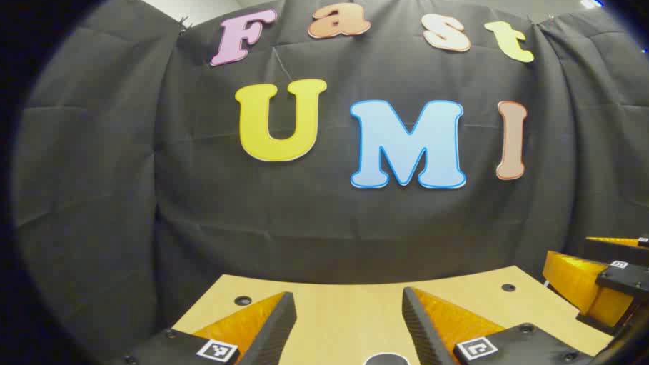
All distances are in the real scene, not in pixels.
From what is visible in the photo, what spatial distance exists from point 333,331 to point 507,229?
76.6 cm

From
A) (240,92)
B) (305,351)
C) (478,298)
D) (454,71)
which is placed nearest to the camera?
(305,351)

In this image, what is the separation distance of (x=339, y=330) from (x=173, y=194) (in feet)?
2.89

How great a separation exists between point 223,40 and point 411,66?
81.9 centimetres

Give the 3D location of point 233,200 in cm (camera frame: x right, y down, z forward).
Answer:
(-34.8, 7.4, 82.3)

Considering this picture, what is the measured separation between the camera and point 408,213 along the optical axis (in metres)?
0.74

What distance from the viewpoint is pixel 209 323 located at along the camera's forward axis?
1.552 feet

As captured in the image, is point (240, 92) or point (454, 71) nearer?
point (454, 71)

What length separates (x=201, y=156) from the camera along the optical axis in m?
0.84

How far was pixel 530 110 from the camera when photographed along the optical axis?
581mm

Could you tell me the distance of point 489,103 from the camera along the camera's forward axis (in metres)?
0.63

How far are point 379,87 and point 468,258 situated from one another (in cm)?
78.9

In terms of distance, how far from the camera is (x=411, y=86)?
0.68 meters

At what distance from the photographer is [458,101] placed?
0.66m

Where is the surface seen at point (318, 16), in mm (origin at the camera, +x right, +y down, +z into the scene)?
(-51, -756, 690)

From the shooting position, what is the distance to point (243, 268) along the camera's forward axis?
806mm

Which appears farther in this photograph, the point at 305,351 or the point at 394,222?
the point at 394,222

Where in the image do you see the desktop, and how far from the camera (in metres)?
[335, 313], 0.574 metres
